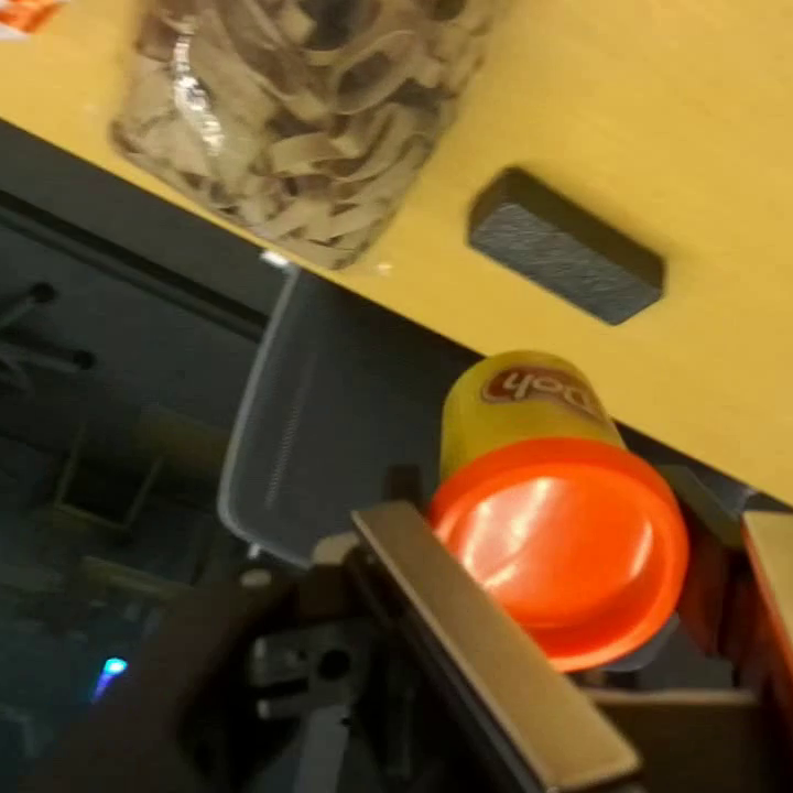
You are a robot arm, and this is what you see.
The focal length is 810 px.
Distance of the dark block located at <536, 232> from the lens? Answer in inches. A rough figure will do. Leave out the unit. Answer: 19
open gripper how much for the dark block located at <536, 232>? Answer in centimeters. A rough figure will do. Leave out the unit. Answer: 5
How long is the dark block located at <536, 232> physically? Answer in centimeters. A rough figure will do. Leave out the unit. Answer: 13
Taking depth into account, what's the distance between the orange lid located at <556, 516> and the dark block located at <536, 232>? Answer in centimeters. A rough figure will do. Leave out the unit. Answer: 36
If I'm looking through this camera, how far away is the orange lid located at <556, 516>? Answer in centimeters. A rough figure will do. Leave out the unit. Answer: 15
